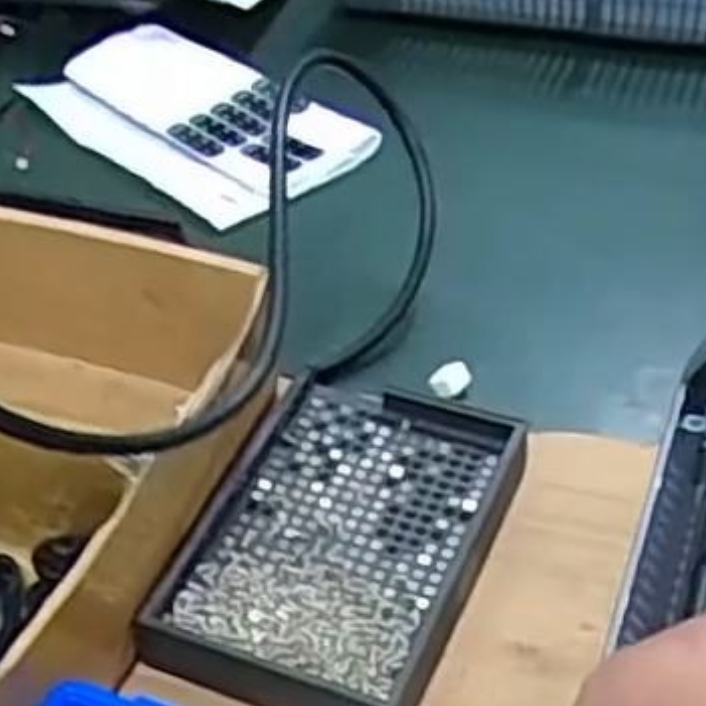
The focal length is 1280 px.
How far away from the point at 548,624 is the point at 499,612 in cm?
1.6

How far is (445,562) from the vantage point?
16.91 inches

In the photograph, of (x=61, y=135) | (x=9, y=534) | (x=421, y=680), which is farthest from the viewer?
(x=61, y=135)

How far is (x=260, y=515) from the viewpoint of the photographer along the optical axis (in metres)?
0.446

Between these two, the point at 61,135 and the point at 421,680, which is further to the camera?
the point at 61,135

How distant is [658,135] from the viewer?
2.269 ft

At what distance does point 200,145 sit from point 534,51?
209mm

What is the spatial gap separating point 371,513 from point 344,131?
28.0cm

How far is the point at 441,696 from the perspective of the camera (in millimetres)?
406

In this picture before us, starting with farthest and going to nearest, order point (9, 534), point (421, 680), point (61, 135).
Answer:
point (61, 135)
point (9, 534)
point (421, 680)

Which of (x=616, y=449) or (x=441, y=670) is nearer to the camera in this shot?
(x=441, y=670)

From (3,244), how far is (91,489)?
136mm

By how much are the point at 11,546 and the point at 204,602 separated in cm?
8.2

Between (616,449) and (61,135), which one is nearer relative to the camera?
(616,449)

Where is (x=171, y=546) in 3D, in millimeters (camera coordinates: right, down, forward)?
(-61, 65, 427)

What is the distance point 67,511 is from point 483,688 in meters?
0.147

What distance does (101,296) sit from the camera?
0.493 m

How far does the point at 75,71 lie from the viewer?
0.727 meters

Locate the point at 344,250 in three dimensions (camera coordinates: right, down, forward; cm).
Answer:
(-0.5, -4.7, 60.8)

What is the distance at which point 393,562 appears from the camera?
0.429 meters

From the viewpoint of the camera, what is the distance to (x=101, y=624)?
0.413m

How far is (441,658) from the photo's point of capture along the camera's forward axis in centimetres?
41.7

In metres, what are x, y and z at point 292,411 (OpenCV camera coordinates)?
(-0.023, 0.022, 0.481)
